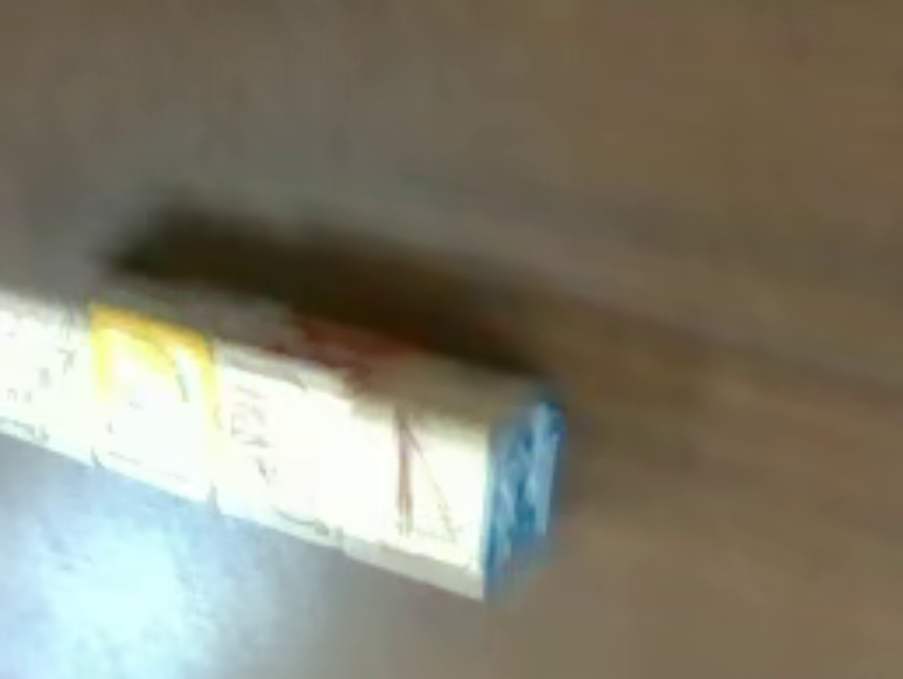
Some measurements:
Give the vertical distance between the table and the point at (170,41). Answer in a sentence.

It's 0.0 inches up.

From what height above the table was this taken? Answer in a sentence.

It's 7.8 inches up.

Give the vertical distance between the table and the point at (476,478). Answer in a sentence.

It's 1.2 inches up.

